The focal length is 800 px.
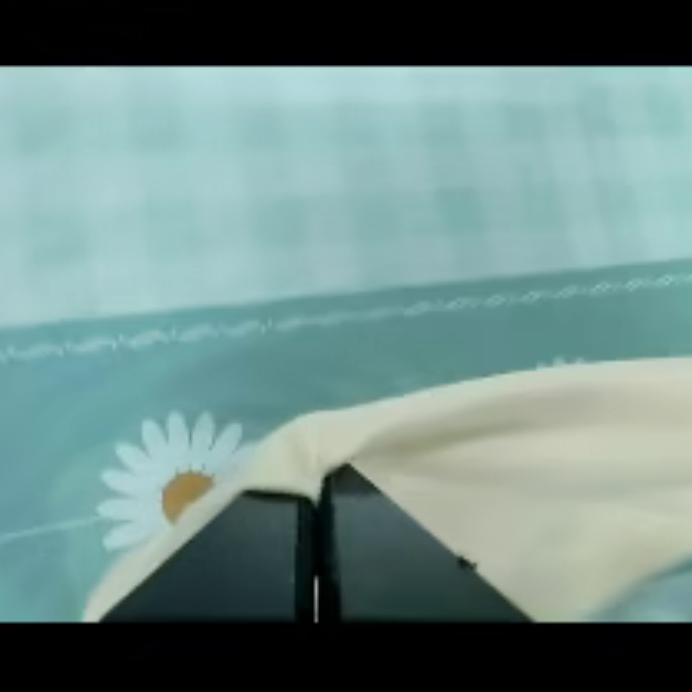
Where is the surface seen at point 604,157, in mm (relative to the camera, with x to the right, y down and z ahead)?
(231, -169, 722)

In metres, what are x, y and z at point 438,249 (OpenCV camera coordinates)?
(0.074, -0.077, 0.639)

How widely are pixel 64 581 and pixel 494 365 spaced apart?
1.156 feet

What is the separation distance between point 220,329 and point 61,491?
0.498 feet

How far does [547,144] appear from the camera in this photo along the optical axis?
702 mm

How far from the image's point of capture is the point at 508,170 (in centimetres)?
68.1

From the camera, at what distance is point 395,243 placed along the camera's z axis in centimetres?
62.6

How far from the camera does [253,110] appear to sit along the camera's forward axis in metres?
0.610

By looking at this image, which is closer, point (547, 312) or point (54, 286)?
point (54, 286)

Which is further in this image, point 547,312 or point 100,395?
point 547,312

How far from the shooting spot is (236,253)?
1.893 ft

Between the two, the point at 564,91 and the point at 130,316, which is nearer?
the point at 130,316

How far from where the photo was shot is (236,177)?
59.1 centimetres

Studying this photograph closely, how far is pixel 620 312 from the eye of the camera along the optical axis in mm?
690

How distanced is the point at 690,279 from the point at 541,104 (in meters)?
0.208

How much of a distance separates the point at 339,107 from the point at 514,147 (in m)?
0.160

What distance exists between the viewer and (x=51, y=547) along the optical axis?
1.615ft

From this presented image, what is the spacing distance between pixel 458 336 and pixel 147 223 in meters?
0.251

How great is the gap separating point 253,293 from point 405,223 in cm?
14.1

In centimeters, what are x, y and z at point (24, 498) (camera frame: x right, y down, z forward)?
(-20.1, 9.6, 49.2)

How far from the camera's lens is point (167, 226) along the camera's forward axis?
0.564m
